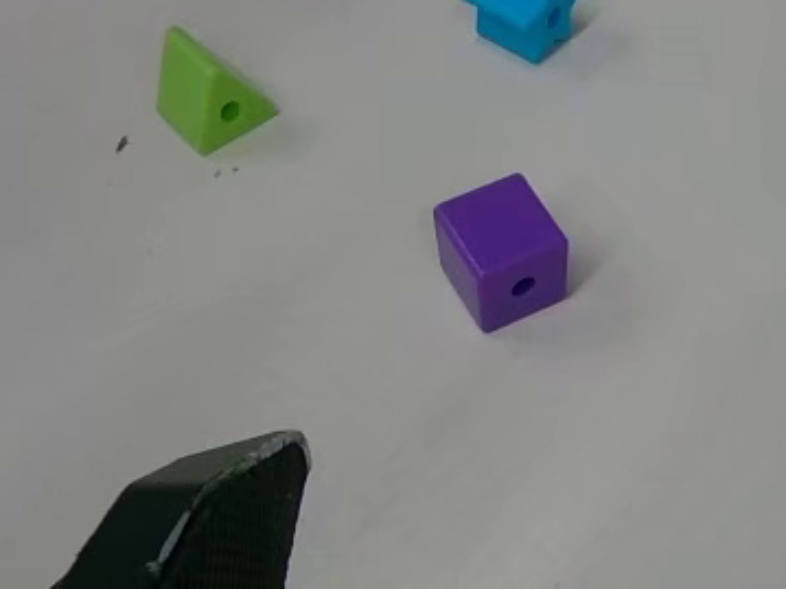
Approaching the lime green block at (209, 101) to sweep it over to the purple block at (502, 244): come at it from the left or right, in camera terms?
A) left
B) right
A
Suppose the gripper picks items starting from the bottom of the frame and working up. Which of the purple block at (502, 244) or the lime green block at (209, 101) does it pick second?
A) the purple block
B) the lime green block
B
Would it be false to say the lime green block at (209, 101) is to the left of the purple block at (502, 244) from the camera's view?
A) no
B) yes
A
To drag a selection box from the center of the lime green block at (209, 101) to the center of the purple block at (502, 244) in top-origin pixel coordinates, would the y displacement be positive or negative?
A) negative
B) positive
B
